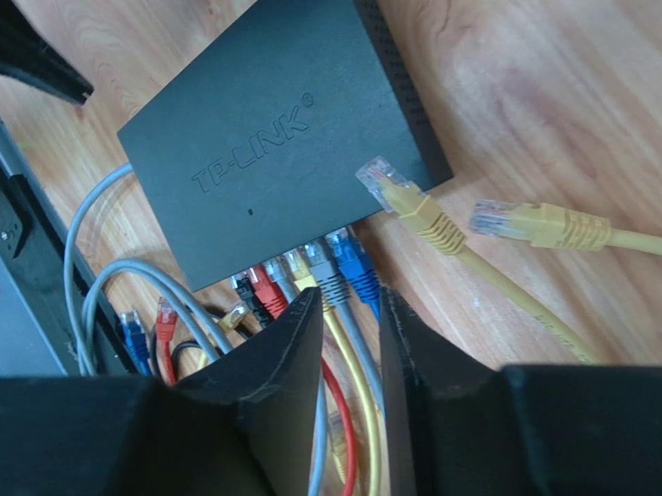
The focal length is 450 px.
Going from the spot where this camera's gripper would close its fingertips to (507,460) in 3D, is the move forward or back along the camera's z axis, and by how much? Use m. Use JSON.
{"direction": "back", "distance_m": 0.117}

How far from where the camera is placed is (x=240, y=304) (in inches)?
11.48

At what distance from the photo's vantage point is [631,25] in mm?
138

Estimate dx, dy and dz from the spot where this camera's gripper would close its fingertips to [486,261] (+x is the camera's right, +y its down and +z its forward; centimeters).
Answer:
(5.5, -1.1, 2.2)

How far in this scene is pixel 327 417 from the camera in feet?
0.896

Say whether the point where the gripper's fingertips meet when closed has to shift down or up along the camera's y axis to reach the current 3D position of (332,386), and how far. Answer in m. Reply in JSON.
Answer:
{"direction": "down", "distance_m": 0.063}

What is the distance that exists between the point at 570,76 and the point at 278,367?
143 mm

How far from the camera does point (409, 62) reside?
0.185 m

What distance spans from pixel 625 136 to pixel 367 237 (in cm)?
11.6

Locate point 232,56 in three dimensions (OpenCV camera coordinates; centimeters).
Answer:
(-4.5, -8.8, 20.6)

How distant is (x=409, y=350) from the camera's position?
0.295 feet

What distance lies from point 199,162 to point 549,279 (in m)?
0.178

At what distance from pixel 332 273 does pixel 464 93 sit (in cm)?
9.9

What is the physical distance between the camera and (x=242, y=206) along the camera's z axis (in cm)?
22.7

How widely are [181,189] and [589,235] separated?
200mm

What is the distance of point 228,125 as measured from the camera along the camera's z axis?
21.9 cm

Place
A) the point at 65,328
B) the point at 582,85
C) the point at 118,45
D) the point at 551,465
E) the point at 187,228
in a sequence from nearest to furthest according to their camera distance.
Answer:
the point at 551,465 < the point at 582,85 < the point at 187,228 < the point at 118,45 < the point at 65,328

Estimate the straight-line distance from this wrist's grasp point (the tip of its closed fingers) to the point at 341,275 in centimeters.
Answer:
6.7

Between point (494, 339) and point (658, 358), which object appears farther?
point (494, 339)

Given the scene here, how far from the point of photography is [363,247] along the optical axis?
0.209 metres

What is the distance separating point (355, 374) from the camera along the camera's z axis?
0.244m

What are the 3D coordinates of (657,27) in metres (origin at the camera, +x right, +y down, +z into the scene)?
(0.103, -0.070, 0.134)

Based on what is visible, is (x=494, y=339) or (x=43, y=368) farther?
(x=43, y=368)

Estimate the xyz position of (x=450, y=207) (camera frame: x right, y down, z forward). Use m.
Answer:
(0.052, -0.018, 0.191)

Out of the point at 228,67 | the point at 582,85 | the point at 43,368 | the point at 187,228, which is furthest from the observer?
the point at 43,368

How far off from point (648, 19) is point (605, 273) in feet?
0.283

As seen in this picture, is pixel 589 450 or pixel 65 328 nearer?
pixel 589 450
